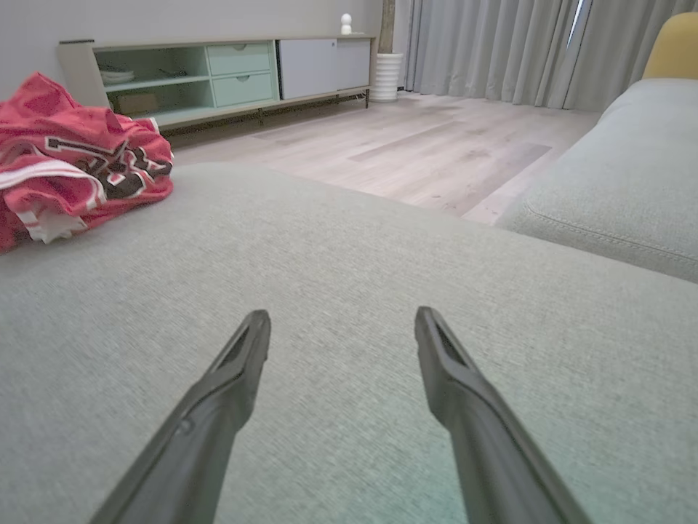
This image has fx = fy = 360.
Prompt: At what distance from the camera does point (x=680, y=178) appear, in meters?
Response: It's roughly 0.471m from the lens.

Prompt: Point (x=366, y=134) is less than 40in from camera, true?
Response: No.

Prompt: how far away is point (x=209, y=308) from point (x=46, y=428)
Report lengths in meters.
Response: The distance is about 0.093m.

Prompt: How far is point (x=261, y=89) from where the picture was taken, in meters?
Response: Somewhere near 2.146m.

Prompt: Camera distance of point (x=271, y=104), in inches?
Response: It's about 87.8in away.

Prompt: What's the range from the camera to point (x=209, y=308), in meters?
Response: The camera is 0.208m from point (x=209, y=308).

